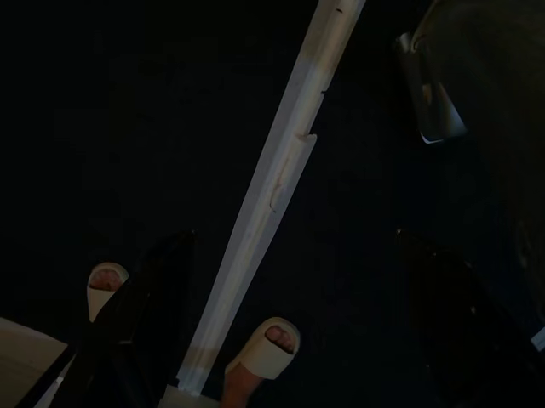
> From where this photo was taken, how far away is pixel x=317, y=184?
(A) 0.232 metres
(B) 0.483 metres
B
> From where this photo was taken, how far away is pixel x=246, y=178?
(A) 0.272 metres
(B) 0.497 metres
B
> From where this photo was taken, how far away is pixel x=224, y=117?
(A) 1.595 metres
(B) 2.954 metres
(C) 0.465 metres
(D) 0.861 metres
C
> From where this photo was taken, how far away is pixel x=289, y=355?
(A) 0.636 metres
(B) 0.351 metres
A
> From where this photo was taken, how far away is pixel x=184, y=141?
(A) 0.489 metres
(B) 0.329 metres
A
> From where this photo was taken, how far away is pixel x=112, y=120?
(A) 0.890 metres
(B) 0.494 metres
B
